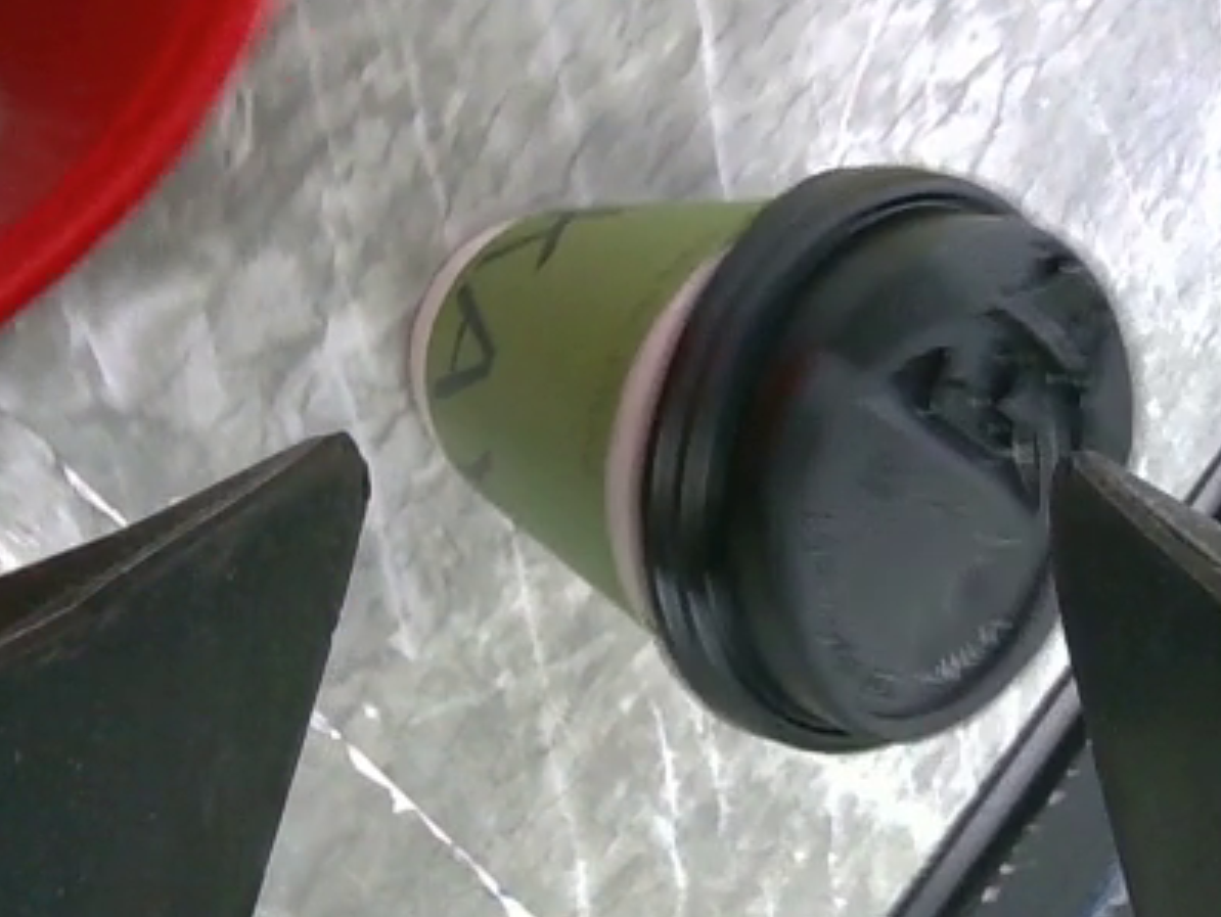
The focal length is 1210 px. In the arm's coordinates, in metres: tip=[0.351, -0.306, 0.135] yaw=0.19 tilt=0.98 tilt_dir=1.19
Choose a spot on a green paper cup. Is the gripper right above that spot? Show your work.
Green paper cup: pixel (789, 415)
Spot straight below the gripper: (657, 459)
Error right in the picture: about 0.013 m
Error up in the picture: about 0.006 m
Picture right, in the arm's axes = (cos(yaw), sin(yaw)) = (cos(0.19), sin(0.19)) = (0.982, 0.189)
Picture up, in the arm's axes = (-sin(yaw), cos(yaw)) = (-0.189, 0.982)
Move = error right * picture right + error up * picture up = 0.013 * (0.982, 0.189) + 0.006 * (-0.189, 0.982) = (0.012, 0.008) m
Target = tip + move = (0.351, -0.306) + (0.012, 0.008) = (0.363, -0.298) m
Length of the move = sqrt(0.012^2 + 0.008^2) = 0.014 m
Lined up (within 0.02 m)? 0.014 < 0.02, so yes
